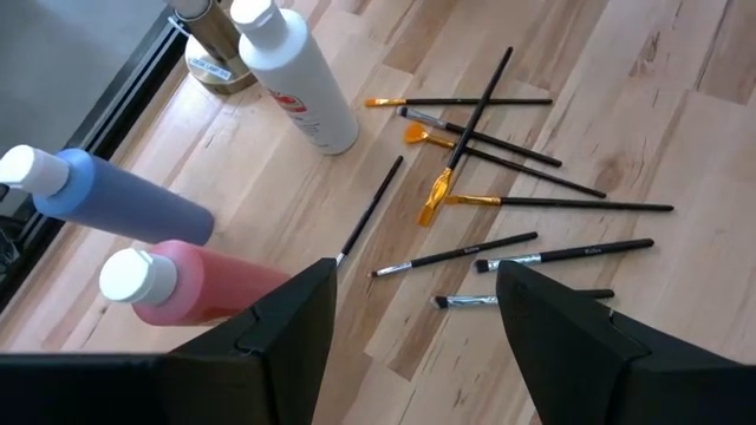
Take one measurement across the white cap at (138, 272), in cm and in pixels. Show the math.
Real size ≈ 2.5 cm
Opposite edges: (136, 301), (141, 250)
Size in pixels = √((141 - 136)² + (301 - 250)²) = 51 px
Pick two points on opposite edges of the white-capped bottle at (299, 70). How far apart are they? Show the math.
Real size ≈ 4.5 cm
Opposite edges: (266, 88), (323, 58)
Size in pixels = √((323 - 266)² + (88 - 58)²) = 64 px
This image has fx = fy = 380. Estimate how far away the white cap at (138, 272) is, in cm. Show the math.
Depth = focal length × real size / size in pixels = 380 × 2.5 / 51 = 18.6 cm
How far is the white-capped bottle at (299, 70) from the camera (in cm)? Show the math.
Depth = focal length × real size / size in pixels = 380 × 4.5 / 64 = 26.7 cm
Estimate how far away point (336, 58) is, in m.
0.403
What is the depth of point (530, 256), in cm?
30.2
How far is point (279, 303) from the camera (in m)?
0.077
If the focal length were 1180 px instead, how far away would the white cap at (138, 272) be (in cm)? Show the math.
Depth = focal length × real size / size in pixels = 1180 × 2.5 / 51 = 57.8 cm
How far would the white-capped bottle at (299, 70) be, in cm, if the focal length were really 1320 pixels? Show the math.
Depth = focal length × real size / size in pixels = 1320 × 4.5 / 64 = 92.8 cm
